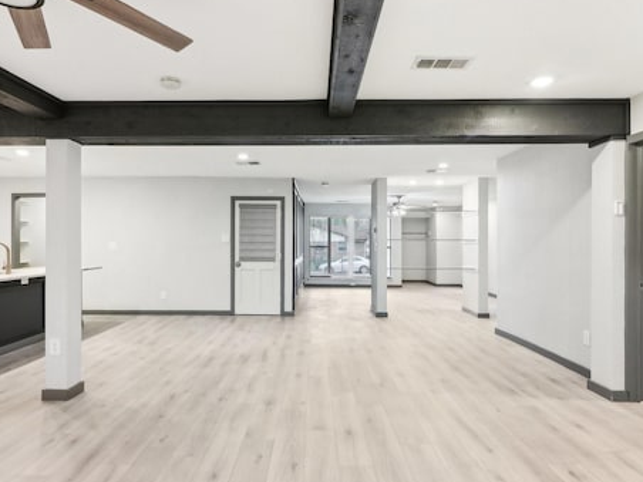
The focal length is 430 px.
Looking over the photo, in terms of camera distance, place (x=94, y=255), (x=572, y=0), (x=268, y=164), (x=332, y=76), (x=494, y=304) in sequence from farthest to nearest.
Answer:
(x=494, y=304) → (x=94, y=255) → (x=268, y=164) → (x=332, y=76) → (x=572, y=0)

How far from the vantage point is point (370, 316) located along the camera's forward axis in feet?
24.7

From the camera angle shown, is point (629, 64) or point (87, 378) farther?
point (87, 378)

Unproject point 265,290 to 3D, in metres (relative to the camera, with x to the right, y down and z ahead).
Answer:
(-0.98, 0.87, 7.43)

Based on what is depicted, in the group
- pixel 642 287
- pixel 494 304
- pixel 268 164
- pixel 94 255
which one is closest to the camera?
pixel 642 287

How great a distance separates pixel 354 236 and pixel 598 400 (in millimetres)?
9787

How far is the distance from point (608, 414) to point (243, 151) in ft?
14.5

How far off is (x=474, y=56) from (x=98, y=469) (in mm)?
3197

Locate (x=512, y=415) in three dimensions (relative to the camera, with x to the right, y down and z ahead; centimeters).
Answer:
(137, 126, 307)

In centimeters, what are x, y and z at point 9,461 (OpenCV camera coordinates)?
(-177, 125, 238)

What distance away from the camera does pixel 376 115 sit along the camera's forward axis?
3.45 m

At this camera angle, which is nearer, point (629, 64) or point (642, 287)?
point (629, 64)

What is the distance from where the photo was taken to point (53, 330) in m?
3.43

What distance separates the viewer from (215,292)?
24.3 feet

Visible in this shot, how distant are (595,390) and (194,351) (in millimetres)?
3983

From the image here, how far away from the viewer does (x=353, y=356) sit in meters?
4.81

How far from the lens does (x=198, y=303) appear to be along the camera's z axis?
7410 mm

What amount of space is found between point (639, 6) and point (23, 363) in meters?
5.72

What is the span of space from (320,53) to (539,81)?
1.58 meters

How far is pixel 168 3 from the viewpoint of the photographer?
2.13 m

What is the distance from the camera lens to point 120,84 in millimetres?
3131

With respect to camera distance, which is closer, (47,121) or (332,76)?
(332,76)

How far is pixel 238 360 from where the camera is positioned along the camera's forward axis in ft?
15.0
